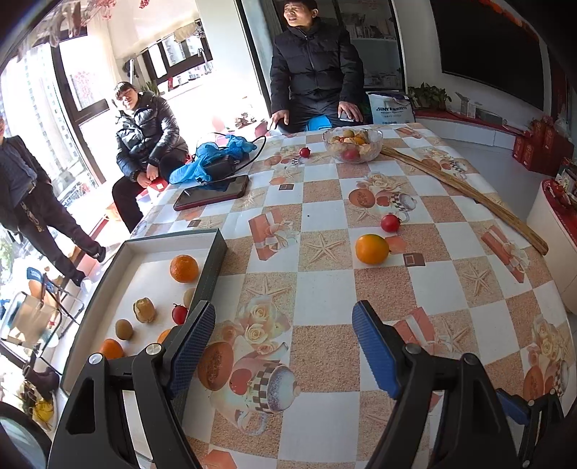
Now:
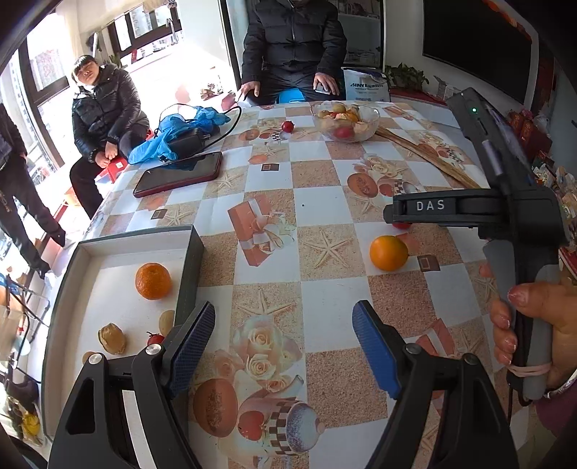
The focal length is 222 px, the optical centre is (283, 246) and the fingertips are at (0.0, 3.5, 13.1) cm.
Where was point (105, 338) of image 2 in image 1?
[139, 308]
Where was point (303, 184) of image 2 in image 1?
[311, 200]
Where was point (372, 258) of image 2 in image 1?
[357, 254]
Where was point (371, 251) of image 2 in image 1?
[357, 247]
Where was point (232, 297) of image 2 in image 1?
[243, 282]
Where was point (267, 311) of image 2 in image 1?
[268, 292]
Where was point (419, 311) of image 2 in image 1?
[399, 299]
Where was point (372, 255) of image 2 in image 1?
[357, 251]
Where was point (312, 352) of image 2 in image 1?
[298, 325]
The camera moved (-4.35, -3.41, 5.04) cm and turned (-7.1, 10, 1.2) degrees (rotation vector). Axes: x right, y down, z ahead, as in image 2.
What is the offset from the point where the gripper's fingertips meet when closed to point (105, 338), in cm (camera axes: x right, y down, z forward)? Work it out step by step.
In image 1: (139, 308)
Lens distortion: too large to triangulate
Depth: about 14.6 cm
Right of the camera: about -16.9 cm
Down from the camera: about 8.8 cm
From the fingertips = (right, down, depth) - fingertips = (-16.9, 8.8, 14.6) - (0.0, 3.5, 13.1) = (-16.9, 5.3, 1.5) cm
Between the fingers? no
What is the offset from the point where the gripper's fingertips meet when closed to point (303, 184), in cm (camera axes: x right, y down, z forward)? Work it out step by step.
In image 1: (311, 200)
Lens distortion: small
Without the rotation = (311, 200) rotated by (7.1, -10, -1.2) degrees = (271, 171)
Parallax in x = 271 - 303 = -32 px
Pixels from centre = 271 - 283 = -12 px
Depth = (focal length * move right - pixels from centre * move ahead) / parallax = (222 * (-4.35) - (-12) * 5.04) / (-32) = (-965.7 - (-60.48)) / (-32) = -905.22 / (-32) = 28.3 cm
Right of the camera: about 2.7 cm
Down from the camera: about -8.0 cm
From the fingertips = (right, down, depth) - fingertips = (2.7, -8.0, 28.3) - (0.0, 3.5, 13.1) = (2.7, -11.5, 15.2) cm
Between the fingers? no
